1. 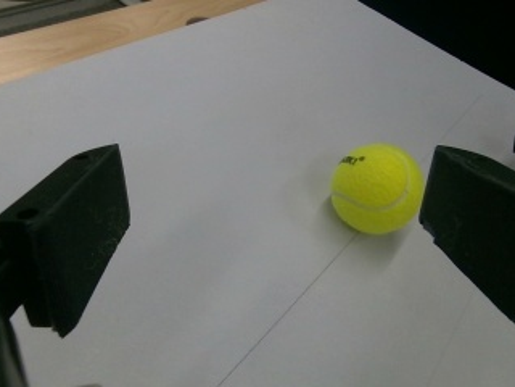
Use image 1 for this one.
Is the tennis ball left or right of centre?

right

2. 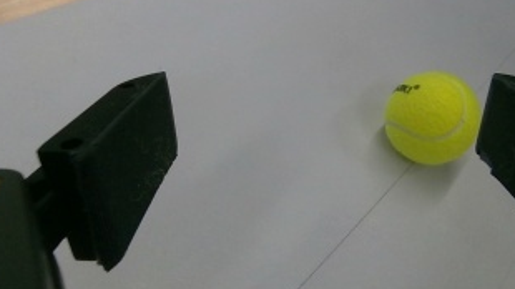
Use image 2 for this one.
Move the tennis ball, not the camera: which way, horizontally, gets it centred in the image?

left

